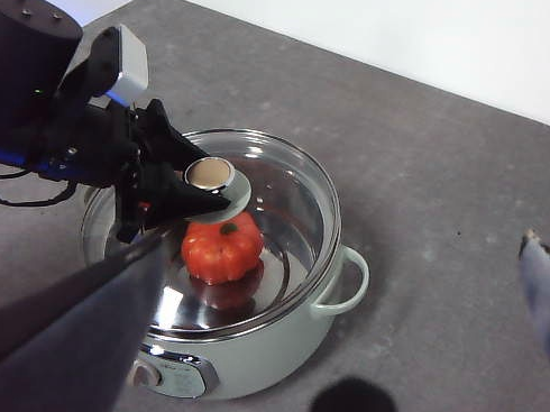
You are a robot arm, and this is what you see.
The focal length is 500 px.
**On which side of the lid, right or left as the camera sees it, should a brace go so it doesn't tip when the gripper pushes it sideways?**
Left.

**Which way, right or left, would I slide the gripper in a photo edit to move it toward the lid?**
Left.

